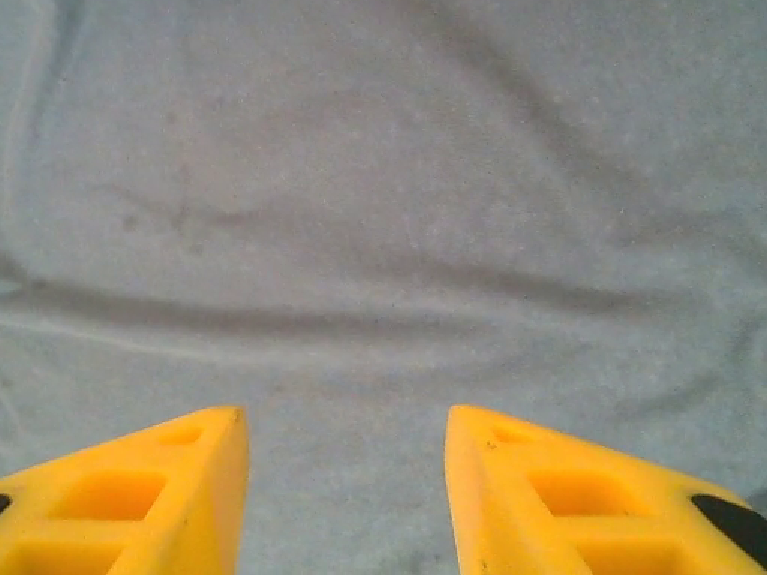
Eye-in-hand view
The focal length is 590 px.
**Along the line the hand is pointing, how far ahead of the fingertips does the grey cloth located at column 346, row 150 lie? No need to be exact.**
13 cm

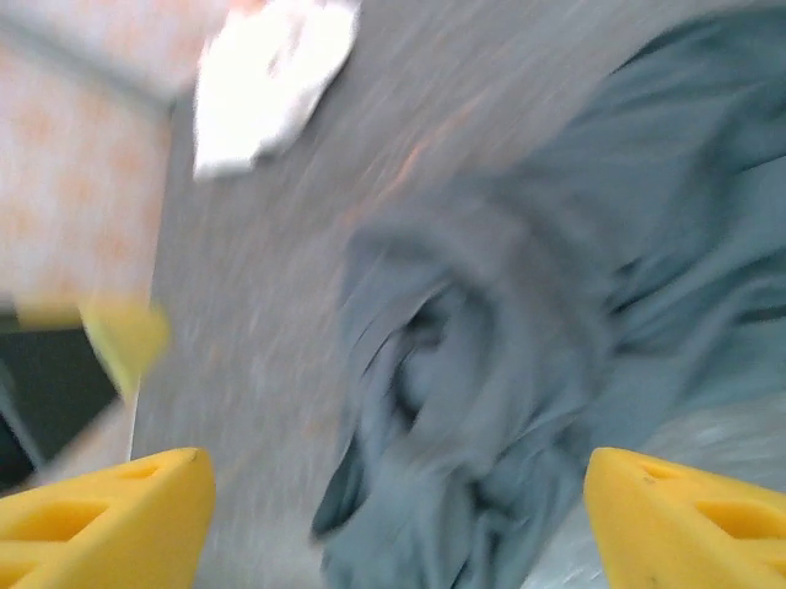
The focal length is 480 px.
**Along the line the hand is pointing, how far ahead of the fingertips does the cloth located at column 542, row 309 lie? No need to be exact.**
19 cm

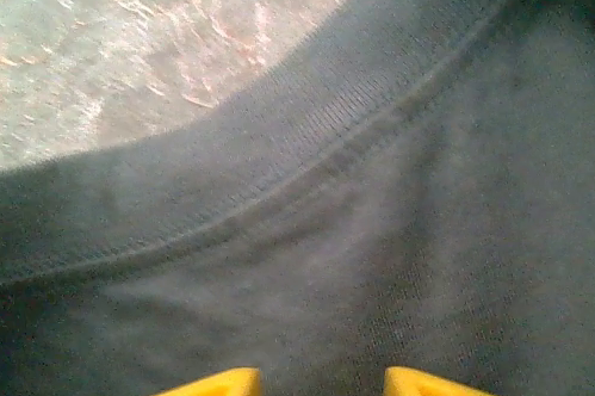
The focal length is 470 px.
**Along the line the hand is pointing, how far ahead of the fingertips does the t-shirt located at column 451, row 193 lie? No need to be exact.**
2 cm

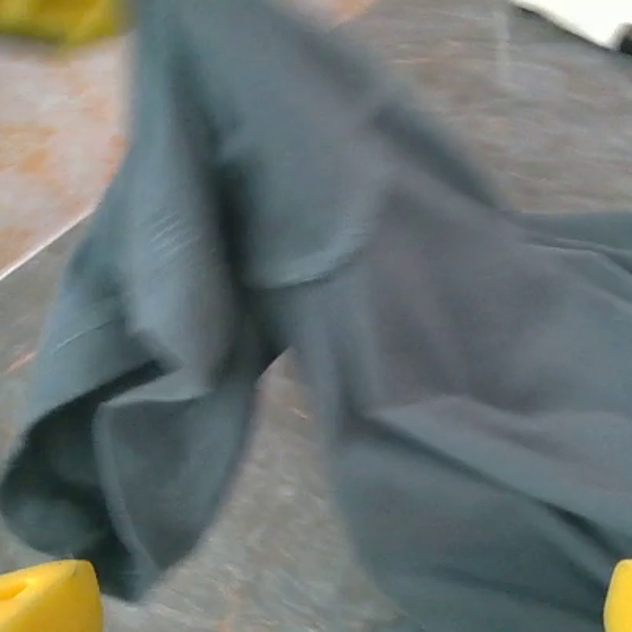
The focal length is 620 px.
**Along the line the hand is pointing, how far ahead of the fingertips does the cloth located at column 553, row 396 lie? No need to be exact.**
15 cm

